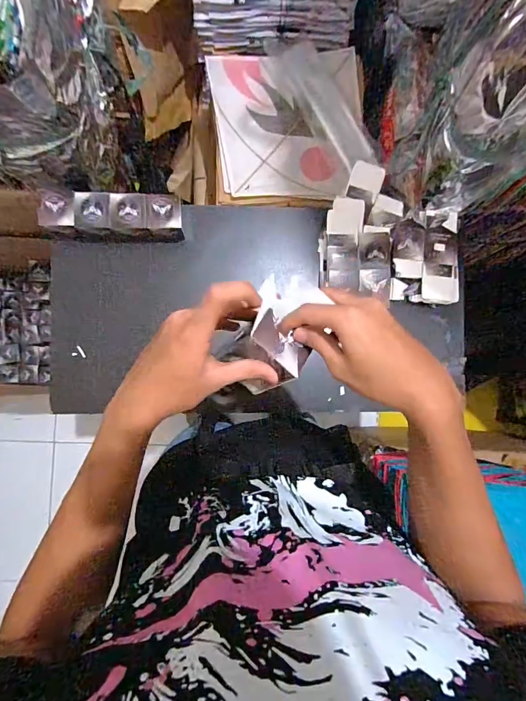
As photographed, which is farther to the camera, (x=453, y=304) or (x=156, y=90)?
(x=156, y=90)

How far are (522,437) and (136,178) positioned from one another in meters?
1.613

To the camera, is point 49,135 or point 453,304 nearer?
point 49,135

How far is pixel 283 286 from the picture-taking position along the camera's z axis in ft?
2.474

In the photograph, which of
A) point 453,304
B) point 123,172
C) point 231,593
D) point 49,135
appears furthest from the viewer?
point 123,172

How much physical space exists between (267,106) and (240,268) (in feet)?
1.312

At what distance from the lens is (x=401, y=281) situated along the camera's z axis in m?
0.735

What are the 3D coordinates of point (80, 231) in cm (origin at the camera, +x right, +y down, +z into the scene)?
(-31.7, -20.8, 66.4)

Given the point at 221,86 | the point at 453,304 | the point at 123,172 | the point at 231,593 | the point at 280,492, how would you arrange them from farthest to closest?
the point at 123,172 > the point at 221,86 > the point at 453,304 > the point at 280,492 > the point at 231,593

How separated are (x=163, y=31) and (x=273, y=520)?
46.54 inches

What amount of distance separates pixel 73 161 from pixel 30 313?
0.853 meters

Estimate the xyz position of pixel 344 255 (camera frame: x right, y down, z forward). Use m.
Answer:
(0.153, -0.178, 0.714)

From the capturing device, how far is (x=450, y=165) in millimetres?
666

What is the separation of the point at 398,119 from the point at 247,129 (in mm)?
334

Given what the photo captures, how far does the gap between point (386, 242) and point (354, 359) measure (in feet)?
1.587

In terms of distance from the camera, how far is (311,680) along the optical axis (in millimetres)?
194

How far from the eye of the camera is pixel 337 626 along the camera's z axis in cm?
21.8

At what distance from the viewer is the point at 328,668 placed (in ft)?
0.651

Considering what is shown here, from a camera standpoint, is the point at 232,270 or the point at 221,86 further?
the point at 221,86

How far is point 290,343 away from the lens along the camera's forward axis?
14.09 inches

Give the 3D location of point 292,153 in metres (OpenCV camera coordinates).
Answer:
(0.065, -0.442, 0.854)

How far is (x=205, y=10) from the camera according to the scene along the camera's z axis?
0.838 meters

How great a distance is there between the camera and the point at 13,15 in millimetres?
425
